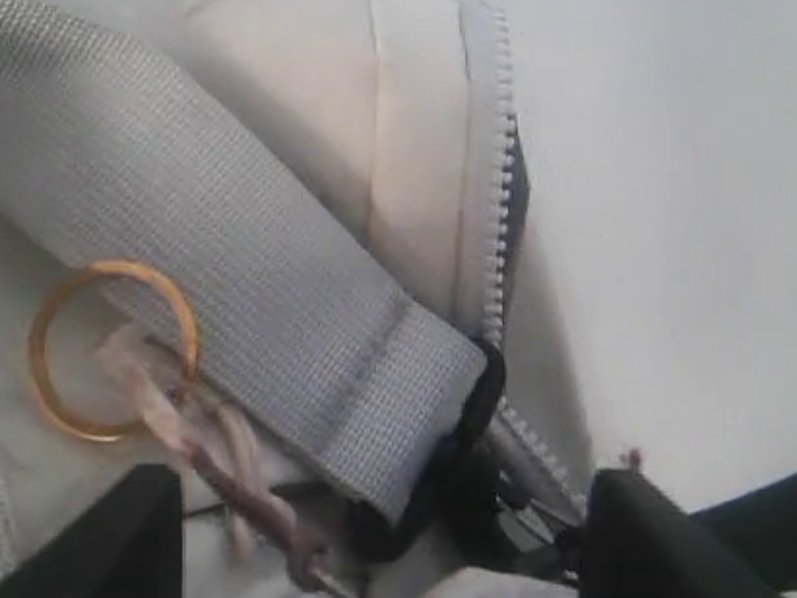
fingertips to the black buckle at (448, 478) along approach axis ... 8.5 cm
fingers to the wide grey webbing strap at (82, 131) forward along the tool axis ... 6.5 cm
sideways alignment to the wide grey webbing strap at (82, 131) ... 5.4 cm left
sideways alignment to the black buckle at (448, 478) ... 1.4 cm right
